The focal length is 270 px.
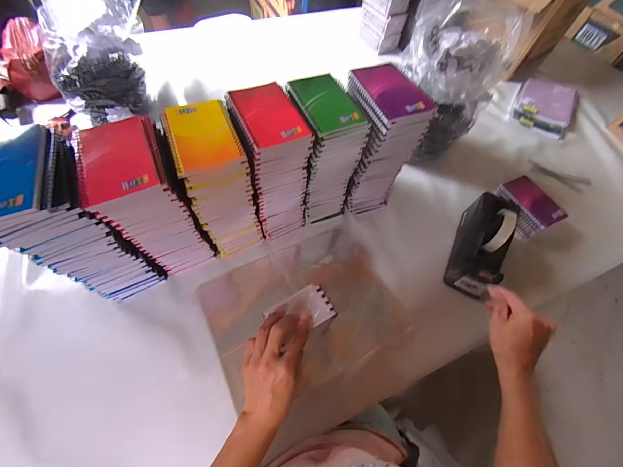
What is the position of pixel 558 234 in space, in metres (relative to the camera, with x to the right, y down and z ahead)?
(0.562, 0.003, 0.615)

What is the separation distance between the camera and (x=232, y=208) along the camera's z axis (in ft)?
1.43

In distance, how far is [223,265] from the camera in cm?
54.9

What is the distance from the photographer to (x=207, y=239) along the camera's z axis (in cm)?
48.0

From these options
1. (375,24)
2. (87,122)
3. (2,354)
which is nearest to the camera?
(2,354)

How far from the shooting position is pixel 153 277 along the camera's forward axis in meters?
0.49

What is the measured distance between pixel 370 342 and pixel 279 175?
0.34 m

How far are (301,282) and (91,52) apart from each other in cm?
68.8

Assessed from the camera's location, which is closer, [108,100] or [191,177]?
[191,177]

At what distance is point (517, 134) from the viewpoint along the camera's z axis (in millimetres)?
777

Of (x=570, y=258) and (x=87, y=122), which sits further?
(x=87, y=122)

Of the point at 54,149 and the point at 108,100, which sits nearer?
the point at 54,149

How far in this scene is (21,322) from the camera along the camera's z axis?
0.45 metres

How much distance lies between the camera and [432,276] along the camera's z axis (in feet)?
1.81

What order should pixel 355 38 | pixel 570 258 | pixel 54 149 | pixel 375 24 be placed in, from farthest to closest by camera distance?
1. pixel 355 38
2. pixel 375 24
3. pixel 570 258
4. pixel 54 149

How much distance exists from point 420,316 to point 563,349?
122.7 cm

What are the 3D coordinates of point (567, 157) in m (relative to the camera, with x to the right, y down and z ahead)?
(0.728, -0.216, 0.767)

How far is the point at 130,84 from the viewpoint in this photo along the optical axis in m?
0.65

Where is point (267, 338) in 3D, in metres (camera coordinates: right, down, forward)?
(-0.055, 0.132, 0.339)

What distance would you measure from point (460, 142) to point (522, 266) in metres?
0.38

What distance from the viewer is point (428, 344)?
51.1 cm

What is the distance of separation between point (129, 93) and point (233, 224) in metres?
0.48

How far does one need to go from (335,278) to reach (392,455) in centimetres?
28.8
